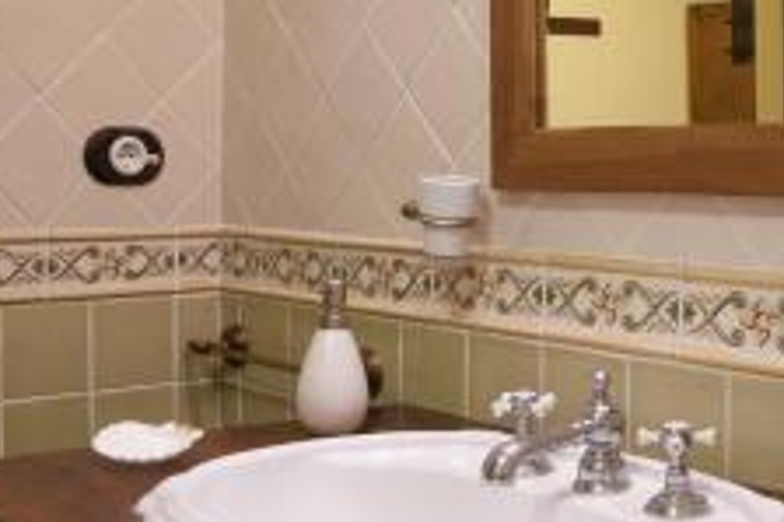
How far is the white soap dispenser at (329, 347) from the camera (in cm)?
151.9
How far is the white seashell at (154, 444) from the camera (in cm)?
138.5
